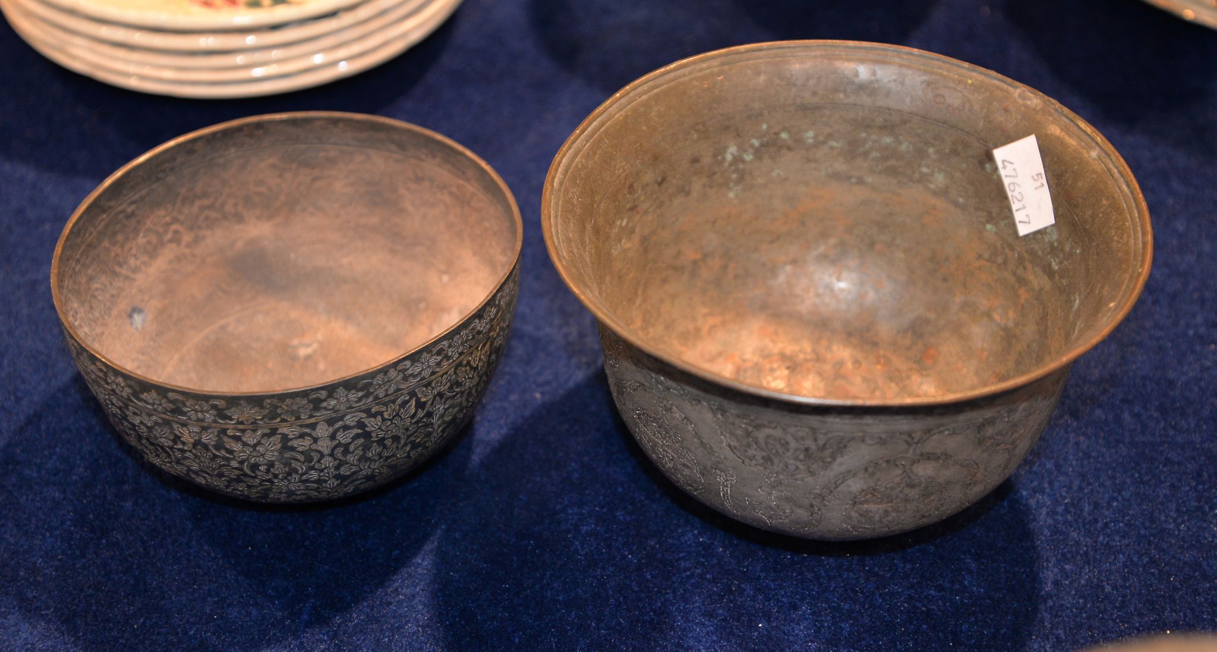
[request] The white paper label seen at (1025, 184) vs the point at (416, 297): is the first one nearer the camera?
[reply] Yes.
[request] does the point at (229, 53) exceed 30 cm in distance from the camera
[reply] Yes.
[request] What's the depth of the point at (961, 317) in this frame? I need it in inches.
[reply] Approximately 22.6 in.
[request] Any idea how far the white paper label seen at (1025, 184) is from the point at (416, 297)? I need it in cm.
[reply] Looks like 23.8 cm.
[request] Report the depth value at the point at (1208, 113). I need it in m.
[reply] I'd say 0.707 m.
